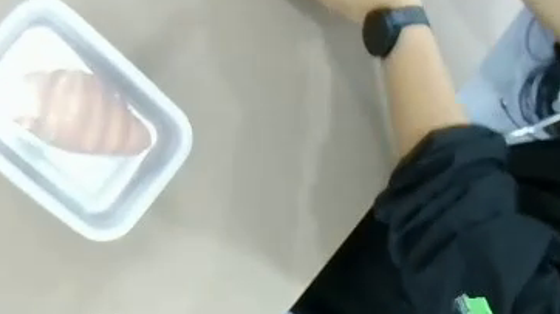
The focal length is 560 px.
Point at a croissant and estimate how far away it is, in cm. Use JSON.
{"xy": [73, 115], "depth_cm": 44.3}
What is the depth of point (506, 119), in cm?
191.2
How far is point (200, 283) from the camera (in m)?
0.558
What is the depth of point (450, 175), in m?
0.448
